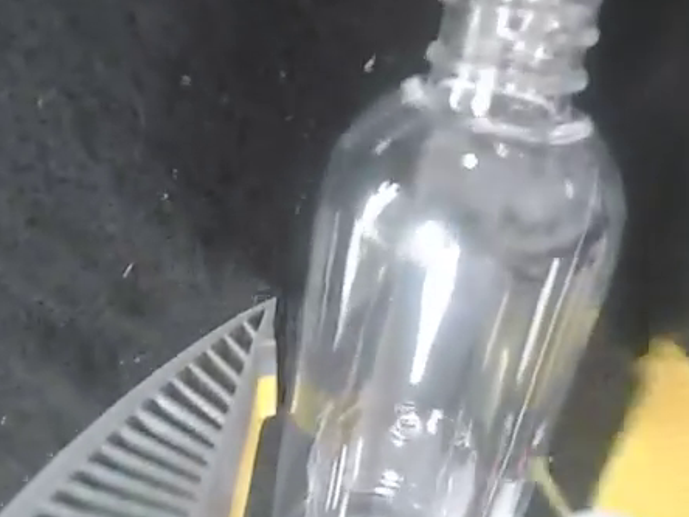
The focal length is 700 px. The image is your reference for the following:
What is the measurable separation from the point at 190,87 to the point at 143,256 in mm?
34

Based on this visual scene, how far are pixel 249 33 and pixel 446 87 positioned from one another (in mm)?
34

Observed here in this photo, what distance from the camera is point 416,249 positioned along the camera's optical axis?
0.101m

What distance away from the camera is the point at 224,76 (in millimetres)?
116

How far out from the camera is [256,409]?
0.110 metres

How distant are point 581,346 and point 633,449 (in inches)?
1.08

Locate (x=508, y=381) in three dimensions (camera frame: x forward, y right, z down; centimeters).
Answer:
(10.9, 2.5, 1.9)

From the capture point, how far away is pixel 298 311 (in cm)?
12.3

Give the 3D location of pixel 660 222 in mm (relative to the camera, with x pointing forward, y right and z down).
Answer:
(121, 54, -6)

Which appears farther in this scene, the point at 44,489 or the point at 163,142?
the point at 163,142

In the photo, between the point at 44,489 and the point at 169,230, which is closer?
the point at 44,489

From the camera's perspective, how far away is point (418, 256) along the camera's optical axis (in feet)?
0.333

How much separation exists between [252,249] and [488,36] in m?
0.057

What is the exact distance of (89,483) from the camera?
0.287ft

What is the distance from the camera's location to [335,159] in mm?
118

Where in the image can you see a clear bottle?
(470, 219)

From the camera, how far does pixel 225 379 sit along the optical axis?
4.33 inches
